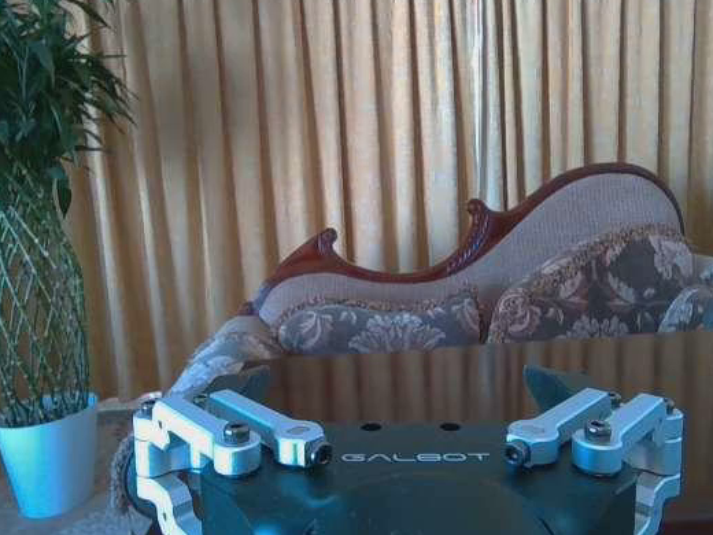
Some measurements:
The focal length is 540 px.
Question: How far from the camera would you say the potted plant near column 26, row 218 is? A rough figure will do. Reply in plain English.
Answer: The scene depth at the potted plant near column 26, row 218 is 1.8 m.

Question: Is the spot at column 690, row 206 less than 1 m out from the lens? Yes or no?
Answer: No.

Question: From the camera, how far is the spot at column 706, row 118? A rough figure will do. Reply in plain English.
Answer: The camera is separated from the spot at column 706, row 118 by 2.5 m.

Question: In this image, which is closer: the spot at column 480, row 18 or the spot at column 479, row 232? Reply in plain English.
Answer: Depth-wise, of the spot at column 480, row 18 and the spot at column 479, row 232, the nearer is the spot at column 479, row 232.

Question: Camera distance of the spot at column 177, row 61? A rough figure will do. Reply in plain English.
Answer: Looking through the camera, the spot at column 177, row 61 is about 2.4 m away.

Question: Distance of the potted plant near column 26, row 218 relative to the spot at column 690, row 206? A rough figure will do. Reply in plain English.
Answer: Between the spot at column 690, row 206 and the potted plant near column 26, row 218, the distance is 2.8 m.

